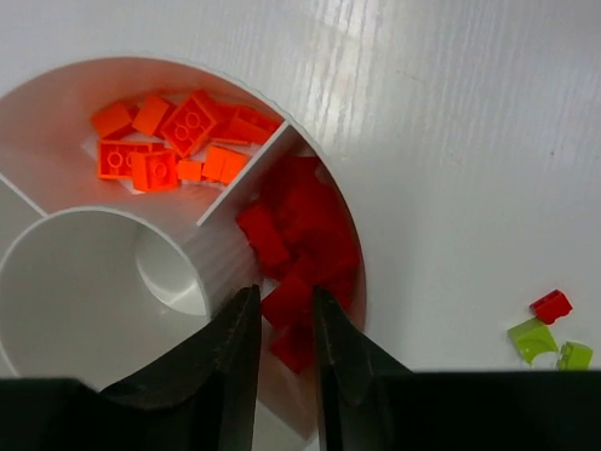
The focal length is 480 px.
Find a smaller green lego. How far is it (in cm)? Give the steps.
Location: (533, 340)
Endpoints: (516, 348), (549, 332)
Span in the image = sqrt((549 - 516)^2 + (348 - 332)^2) = 37 px
Physical span: about 1.7 cm
Depth = focal length * physical span / span in the image = 480 * 1.7 / 37 = 22.1 cm
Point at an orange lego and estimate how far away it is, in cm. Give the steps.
Location: (153, 167)
Endpoints: (132, 172), (175, 169)
Span in the image = sqrt((175 - 132)^2 + (172 - 169)^2) = 43 px
Physical span: about 2.0 cm
Depth = focal length * physical span / span in the image = 480 * 2.0 / 43 = 22.3 cm
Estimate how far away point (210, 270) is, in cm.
15.1
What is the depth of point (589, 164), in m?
0.223
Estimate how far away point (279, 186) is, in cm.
18.3
